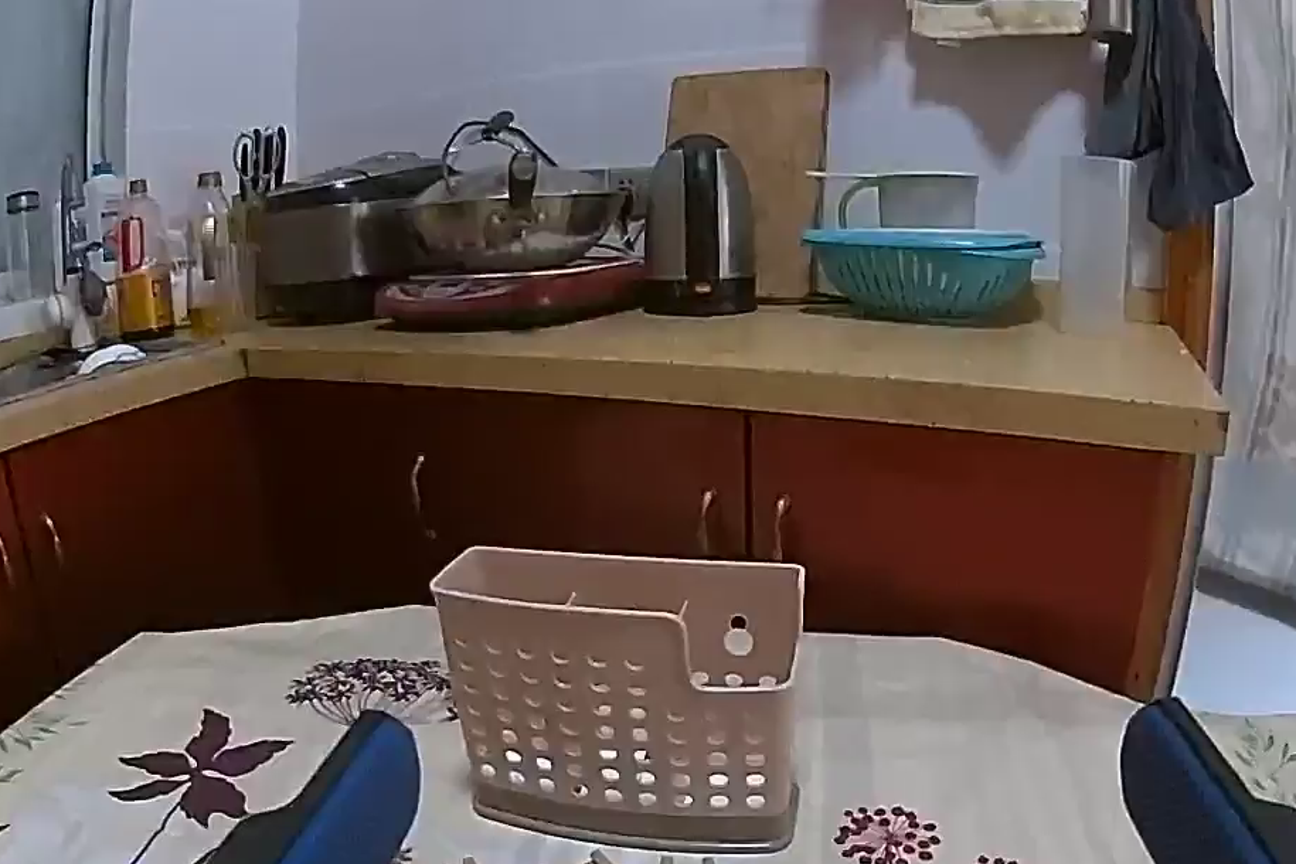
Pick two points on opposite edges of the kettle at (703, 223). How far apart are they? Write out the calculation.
Actual span ≈ 13.4 cm
Edges: (648, 223), (754, 223)
Apparent span = 754 − 648 = 106 px
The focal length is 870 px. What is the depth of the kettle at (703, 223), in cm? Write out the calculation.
Distance from the camera = focal length × actual span ÷ apparent span = 870 × 13.4 ÷ 106 = 110.0 cm
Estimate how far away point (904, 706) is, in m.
0.573
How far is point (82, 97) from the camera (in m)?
1.184
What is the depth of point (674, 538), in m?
0.832
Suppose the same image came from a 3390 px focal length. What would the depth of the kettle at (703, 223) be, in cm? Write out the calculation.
Distance from the camera = focal length × actual span ÷ apparent span = 3390 × 13.4 ÷ 106 = 428.5 cm
